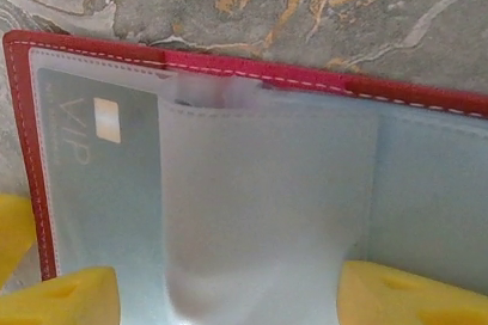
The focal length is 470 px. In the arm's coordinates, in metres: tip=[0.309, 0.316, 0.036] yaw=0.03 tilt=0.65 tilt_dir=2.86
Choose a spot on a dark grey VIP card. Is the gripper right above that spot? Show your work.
Dark grey VIP card: pixel (98, 133)
Where the gripper would land: (266, 253)
Error right in the image ≈ -0.053 m
Error up in the image ≈ 0.019 m
Image right, in the arm's axes = (cos(yaw), sin(yaw)) = (cos(0.03), sin(0.03)) = (1.000, 0.030)
Image up, in the arm's axes = (-sin(yaw), cos(yaw)) = (-0.030, 1.000)
Move = error right × image right + error up × image up = -0.053 × (1.000, 0.030) + 0.019 × (-0.030, 1.000) = (-0.054, 0.017) m
Goal = tip + move = (0.309, 0.316) + (-0.054, 0.017) = (0.255, 0.333) m
Distance to move = √((-0.054)² + 0.017²) = 0.057 m
Lined up (within 0.02 m)? 0.057 ≥ 0.02, so no
